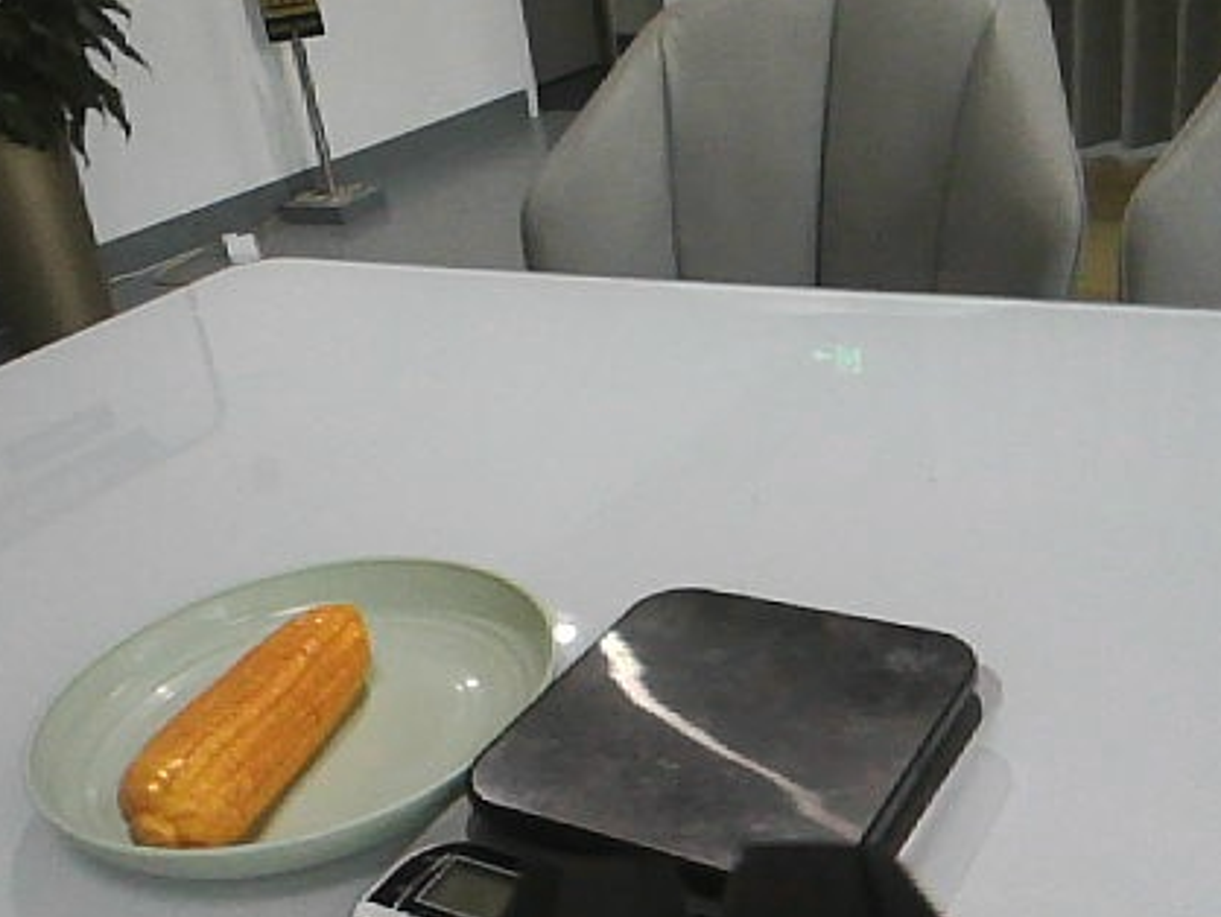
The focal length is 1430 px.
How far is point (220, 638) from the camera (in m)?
0.615
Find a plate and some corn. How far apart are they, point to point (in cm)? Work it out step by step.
Plate: pixel (462, 641), depth ≈ 60.0 cm
Corn: pixel (223, 760), depth ≈ 48.8 cm
Offset in the image plane ≈ 7.3 cm
Depth offset = 60.0 - 48.8 = 11.2 cm
Distance = √(offset in the image plane² + depth offset²) = √(7.3² + 11.2²) = 13.4 cm
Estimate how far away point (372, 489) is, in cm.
77.5
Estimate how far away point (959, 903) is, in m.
0.443
